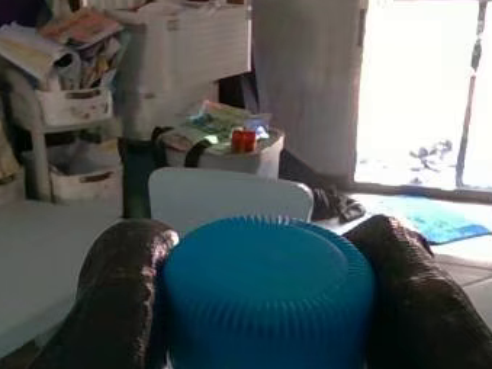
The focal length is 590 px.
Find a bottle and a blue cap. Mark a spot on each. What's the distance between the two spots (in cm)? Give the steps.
Bottle: at (290, 346), depth ~ 7.1 cm
Blue cap: at (269, 295), depth ~ 7.3 cm
Gap across the image ~ 0.6 cm
Depth gap = 7.3 - 7.1 = 0.2 cm
Straight-line distance = sqrt(gap across the image**2 + depth gap**2) = sqrt(0.6**2 + 0.2**2) = 0.6 cm
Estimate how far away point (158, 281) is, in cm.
7.9
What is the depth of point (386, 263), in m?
0.08
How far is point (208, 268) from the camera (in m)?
0.08
